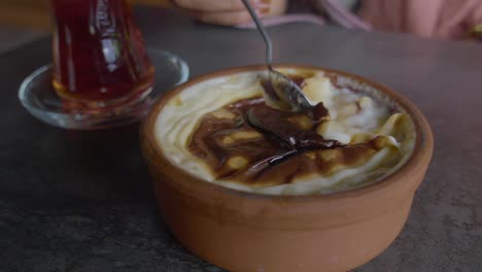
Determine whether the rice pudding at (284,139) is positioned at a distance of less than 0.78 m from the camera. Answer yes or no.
Yes
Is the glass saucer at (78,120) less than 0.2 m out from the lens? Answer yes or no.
No
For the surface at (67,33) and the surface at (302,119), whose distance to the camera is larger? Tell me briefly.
The surface at (67,33), I'd say.
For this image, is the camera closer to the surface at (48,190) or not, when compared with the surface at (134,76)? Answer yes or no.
Yes
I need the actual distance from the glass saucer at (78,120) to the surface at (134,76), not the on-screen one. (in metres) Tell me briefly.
approx 0.045 m
